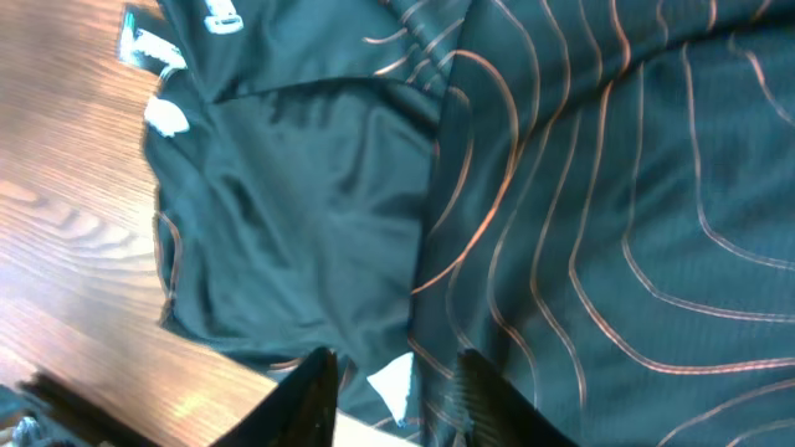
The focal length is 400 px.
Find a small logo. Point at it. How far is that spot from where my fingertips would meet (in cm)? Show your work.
Where the fingertips would meet: at (393, 369), depth ≈ 9.5 cm
Small logo: at (221, 22), depth ≈ 17.9 cm
Ahead = object depth - fingertip depth = 17.9 - 9.5 = 8.4 cm
Right of the fingertips ≈ -7.7 cm
Down from the fingertips ≈ -12.4 cm
Distance = sqrt(ahead^2 + right^2 + down^2) = sqrt(8.4^2 + (-7.7)^2 + (-12.4)^2) = 16.8 cm
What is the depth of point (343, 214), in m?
0.196
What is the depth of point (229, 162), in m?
0.201
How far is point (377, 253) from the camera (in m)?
0.197
